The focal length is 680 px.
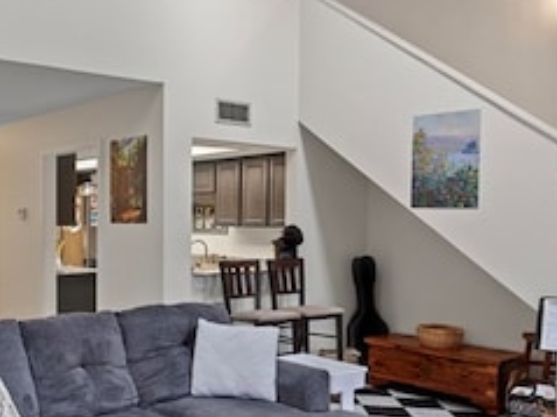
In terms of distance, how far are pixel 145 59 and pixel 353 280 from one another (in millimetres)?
2943

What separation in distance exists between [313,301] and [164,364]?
2.94 m

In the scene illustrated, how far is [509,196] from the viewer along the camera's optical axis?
16.4ft

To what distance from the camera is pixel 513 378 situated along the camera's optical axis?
17.1 ft

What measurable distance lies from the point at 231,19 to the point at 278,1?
60 centimetres

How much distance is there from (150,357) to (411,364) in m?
2.97

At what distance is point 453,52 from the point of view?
6.64 m

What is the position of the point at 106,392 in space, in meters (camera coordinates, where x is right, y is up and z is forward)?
(-0.85, -0.91, 3.27)

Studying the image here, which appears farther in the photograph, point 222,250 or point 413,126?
point 222,250

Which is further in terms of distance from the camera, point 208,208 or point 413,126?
point 208,208

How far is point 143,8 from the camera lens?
16.3 feet

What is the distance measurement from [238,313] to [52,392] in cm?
255

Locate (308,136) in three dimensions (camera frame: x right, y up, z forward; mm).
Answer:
(211, 632, 6307)

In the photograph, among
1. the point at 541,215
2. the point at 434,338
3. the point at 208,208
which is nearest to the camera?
the point at 541,215

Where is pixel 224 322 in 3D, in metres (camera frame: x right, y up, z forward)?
(-0.33, -0.66, 3.98)

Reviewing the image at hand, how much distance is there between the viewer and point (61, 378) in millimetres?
3144

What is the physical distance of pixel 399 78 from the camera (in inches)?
221

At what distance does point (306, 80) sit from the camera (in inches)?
244

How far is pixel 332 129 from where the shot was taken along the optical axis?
6.01m

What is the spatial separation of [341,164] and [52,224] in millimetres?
2771

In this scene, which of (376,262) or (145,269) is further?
(376,262)

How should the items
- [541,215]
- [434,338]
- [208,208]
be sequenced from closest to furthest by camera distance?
[541,215] → [434,338] → [208,208]

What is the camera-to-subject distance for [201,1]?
5420 millimetres
